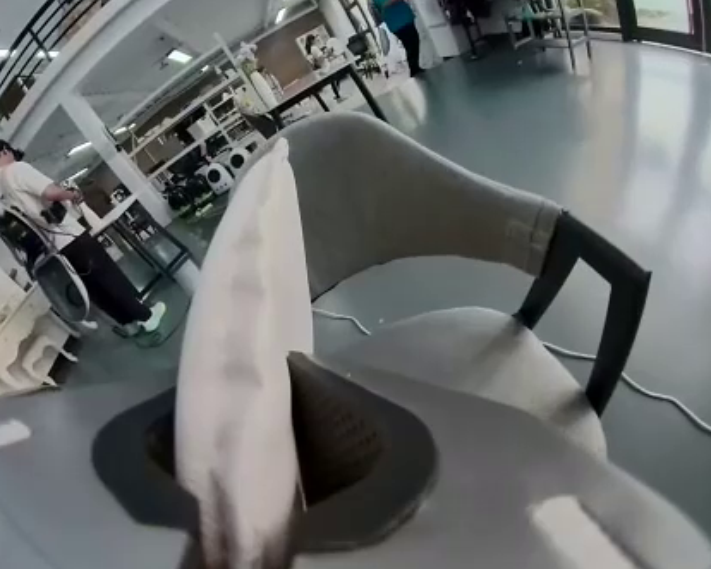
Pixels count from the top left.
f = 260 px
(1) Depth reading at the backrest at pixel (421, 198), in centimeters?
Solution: 35.2 centimetres.
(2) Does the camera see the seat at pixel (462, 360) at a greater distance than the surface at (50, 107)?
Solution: No.
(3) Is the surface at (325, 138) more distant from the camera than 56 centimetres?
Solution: No.
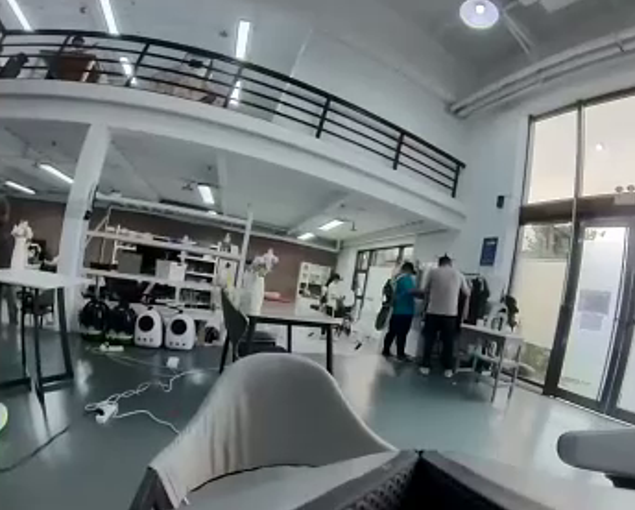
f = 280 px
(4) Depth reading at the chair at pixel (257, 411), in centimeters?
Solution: 59.6 centimetres.
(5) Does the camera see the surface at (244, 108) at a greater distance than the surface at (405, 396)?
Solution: Yes.
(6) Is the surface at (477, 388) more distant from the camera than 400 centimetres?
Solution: No.
